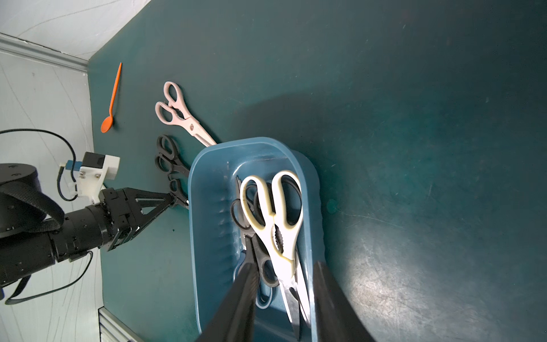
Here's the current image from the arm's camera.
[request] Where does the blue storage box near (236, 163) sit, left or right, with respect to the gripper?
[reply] Left.
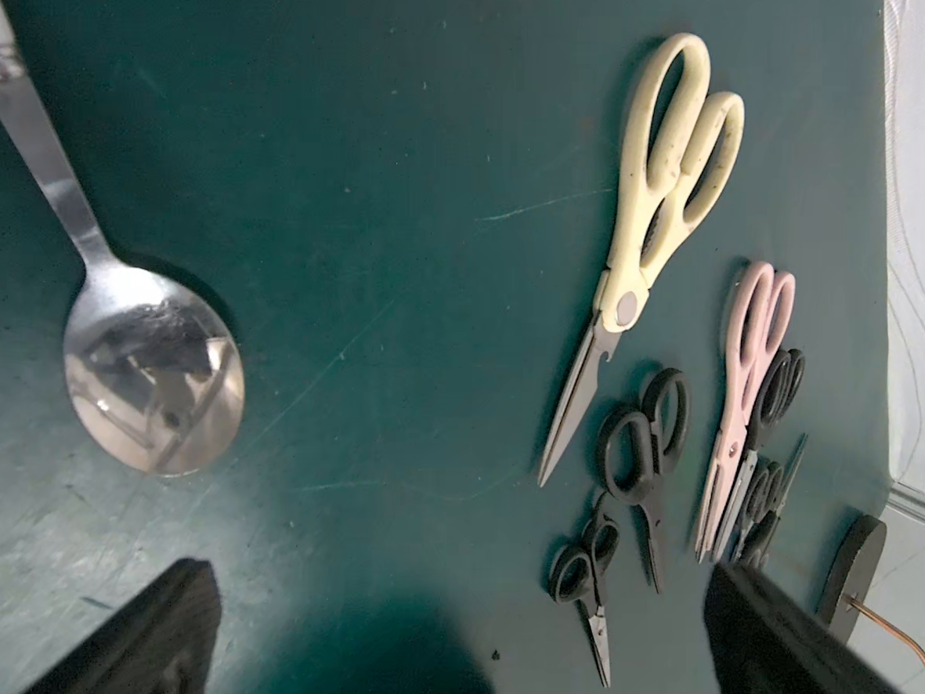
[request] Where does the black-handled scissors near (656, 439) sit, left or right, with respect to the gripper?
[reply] Right.
